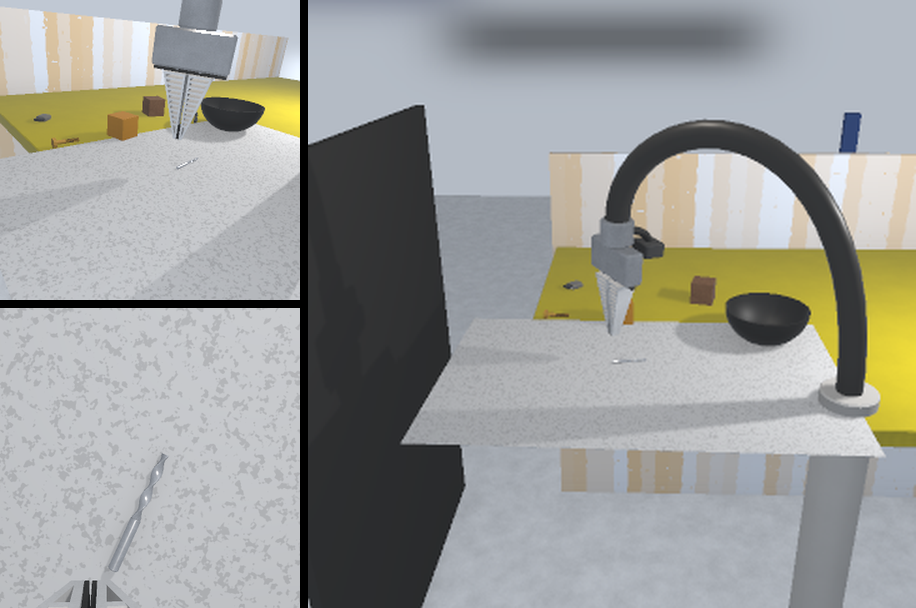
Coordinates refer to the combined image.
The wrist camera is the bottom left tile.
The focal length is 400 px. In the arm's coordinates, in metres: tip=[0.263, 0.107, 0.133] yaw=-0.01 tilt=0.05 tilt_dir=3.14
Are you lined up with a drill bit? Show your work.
Drill bit: pixel (137, 517)
Spot straight below the gripper: (100, 554)
Offset right in the picture ≈ 0.017 m
Offset up in the picture ≈ 0.018 m
Picture right, in the arm's axes = (cos(yaw), sin(yaw)) = (cos(-0.01), sin(-0.01)) = (1.000, -0.010)
Picture up, in the arm's axes = (-sin(yaw), cos(yaw)) = (0.010, 1.000)
Move = offset right * picture right + offset up * picture up = 0.017 * (1.000, -0.010) + 0.018 * (0.010, 1.000) = (0.017, 0.018) m
New position = tip + move = (0.263, 0.107) + (0.017, 0.018) = (0.280, 0.125) m
Distance to move = sqrt(0.017^2 + 0.018^2) = 0.025 m
Lined up (within 0.02 m)? 0.025 >= 0.02, so no
